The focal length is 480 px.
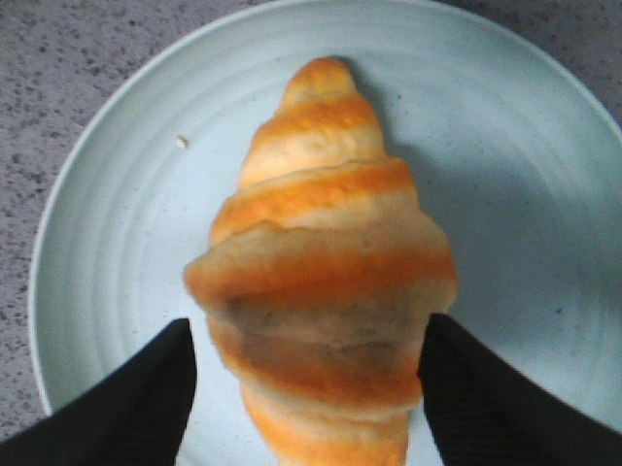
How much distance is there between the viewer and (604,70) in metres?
0.17

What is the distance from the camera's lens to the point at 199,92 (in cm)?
16.3

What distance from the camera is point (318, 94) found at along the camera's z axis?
0.482 feet

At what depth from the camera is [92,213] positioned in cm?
16.5

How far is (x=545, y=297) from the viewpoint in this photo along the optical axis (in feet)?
0.55

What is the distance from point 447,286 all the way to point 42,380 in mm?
134

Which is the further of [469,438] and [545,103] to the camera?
[545,103]

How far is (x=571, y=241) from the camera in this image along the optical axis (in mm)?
163

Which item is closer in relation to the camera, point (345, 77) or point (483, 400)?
point (483, 400)

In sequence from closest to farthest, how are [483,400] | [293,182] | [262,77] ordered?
[483,400] < [293,182] < [262,77]

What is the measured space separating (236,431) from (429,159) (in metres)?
0.12

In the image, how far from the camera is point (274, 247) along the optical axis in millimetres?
129

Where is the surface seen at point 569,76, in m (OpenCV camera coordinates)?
(0.076, -0.043, 0.142)

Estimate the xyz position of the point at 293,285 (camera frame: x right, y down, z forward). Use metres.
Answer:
(-0.004, 0.017, 0.126)

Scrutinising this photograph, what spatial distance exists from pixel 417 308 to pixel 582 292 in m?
0.07

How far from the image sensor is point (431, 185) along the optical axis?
0.17 meters

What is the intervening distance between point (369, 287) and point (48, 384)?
114 mm

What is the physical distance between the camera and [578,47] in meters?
0.17

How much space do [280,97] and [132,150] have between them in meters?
0.05

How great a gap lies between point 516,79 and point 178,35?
0.389 feet

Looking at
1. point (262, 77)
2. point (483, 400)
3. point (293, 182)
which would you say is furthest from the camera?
point (262, 77)

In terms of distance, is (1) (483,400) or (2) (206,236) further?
(2) (206,236)

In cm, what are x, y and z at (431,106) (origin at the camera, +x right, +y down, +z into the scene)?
(4.2, -4.0, 16.6)
